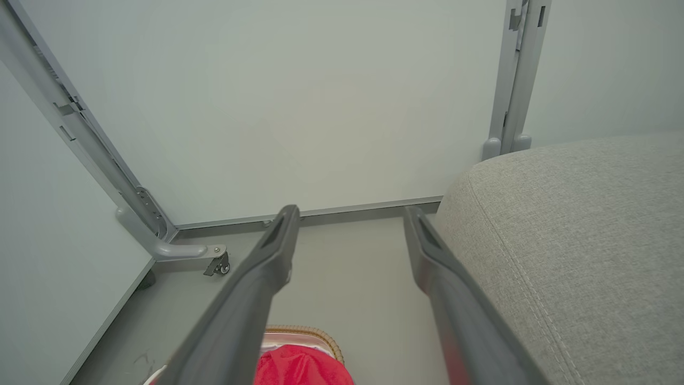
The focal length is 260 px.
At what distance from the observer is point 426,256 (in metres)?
0.083

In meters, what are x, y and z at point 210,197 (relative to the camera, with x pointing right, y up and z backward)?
(-0.382, -0.017, -0.763)

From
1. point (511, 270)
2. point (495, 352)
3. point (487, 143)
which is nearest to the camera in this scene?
point (495, 352)

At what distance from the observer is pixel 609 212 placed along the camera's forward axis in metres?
0.239

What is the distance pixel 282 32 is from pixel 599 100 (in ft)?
2.283

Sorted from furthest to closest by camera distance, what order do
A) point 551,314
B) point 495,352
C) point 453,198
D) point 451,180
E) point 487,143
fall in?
1. point 451,180
2. point 487,143
3. point 453,198
4. point 551,314
5. point 495,352

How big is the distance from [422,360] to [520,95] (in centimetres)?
58.0

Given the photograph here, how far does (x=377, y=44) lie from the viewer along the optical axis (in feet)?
1.701

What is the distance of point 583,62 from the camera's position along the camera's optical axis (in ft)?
1.684

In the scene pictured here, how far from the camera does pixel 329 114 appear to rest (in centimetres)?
60.6

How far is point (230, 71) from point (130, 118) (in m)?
0.299

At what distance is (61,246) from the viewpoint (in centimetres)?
50.5

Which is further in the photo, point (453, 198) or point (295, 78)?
point (295, 78)

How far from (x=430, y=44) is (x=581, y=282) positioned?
481mm

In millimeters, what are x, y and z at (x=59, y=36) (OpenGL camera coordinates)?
(-597, 329, -513)

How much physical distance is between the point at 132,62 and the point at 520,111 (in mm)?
861

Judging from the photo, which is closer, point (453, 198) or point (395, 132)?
point (453, 198)

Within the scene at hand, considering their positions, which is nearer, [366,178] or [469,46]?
[469,46]

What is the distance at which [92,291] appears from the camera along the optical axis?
0.554 metres

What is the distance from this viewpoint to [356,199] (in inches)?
29.40

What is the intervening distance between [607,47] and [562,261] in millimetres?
556

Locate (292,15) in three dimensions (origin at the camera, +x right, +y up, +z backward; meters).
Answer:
(-0.094, 0.336, -0.493)

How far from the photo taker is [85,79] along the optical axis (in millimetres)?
569
